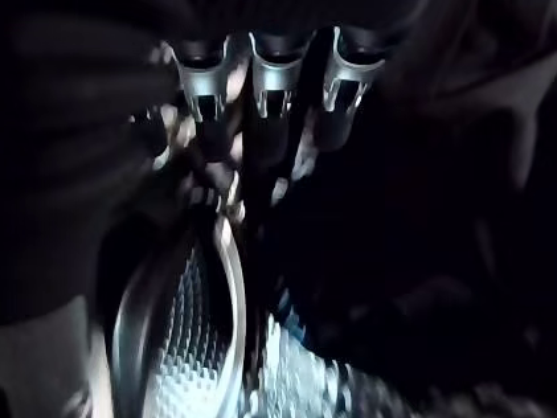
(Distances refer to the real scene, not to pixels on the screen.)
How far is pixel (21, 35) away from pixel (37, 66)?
~0.3 centimeters
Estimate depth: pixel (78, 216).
~5.0 centimeters
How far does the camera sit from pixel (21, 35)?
~3.7 centimeters
